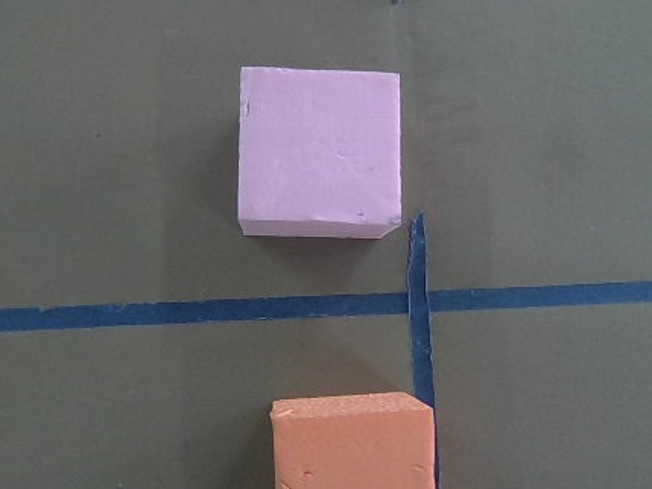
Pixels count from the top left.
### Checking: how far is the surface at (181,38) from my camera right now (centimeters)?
32.4 cm

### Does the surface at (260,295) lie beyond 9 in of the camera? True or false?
true

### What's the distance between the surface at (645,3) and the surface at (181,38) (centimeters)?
22.9 cm

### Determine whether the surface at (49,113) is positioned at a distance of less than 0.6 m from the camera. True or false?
true

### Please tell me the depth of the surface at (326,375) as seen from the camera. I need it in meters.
0.316 m

